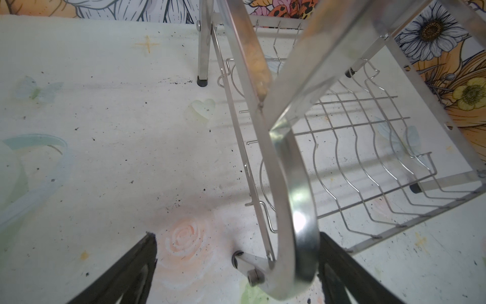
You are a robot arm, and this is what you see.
gripper lateral delta to the dish rack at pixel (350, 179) (centimetres; use signs: + is right)	17.3
forward reach from the fingertips to the dish rack (centimetres)	14.4
